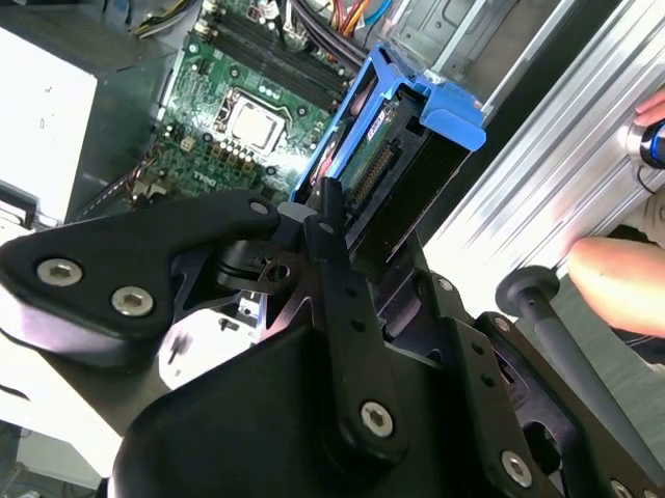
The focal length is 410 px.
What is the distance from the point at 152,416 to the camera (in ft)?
0.188

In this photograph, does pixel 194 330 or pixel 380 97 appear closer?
pixel 380 97

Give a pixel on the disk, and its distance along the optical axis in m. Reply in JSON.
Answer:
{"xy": [400, 141], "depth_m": 0.127}

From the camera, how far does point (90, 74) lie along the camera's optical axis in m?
0.273

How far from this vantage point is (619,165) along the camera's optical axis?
0.450m

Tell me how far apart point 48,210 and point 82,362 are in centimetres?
32.8

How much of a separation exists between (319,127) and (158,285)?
376 mm

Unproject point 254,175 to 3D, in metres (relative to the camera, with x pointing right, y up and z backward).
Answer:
(-0.086, 0.079, -0.456)

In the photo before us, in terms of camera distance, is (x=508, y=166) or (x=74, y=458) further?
(x=74, y=458)

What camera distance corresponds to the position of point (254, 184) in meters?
0.462

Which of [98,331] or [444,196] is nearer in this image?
[98,331]

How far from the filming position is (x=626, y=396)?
186.7cm

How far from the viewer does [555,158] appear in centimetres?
45.0

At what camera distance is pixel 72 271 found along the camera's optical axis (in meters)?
0.068

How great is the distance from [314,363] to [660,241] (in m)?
0.859

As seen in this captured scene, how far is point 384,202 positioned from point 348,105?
0.214ft

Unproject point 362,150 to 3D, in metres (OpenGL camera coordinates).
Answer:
(0.011, 0.033, -0.142)

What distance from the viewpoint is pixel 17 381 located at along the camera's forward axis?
0.225ft
